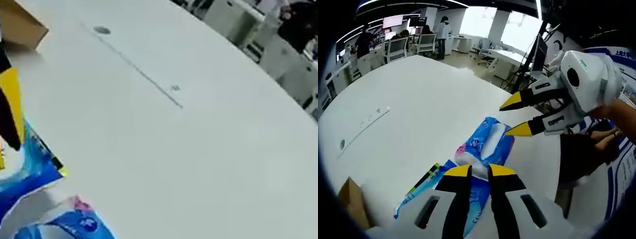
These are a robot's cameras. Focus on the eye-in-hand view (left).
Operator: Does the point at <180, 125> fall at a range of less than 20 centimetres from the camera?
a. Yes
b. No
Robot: b.
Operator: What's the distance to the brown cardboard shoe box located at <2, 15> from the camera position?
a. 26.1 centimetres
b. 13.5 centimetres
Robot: a.
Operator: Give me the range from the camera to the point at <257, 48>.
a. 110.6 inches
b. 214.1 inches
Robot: a.
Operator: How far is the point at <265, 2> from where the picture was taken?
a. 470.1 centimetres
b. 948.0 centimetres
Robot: a.
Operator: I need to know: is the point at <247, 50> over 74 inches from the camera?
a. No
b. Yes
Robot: b.
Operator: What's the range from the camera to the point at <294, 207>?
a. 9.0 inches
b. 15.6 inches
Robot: b.
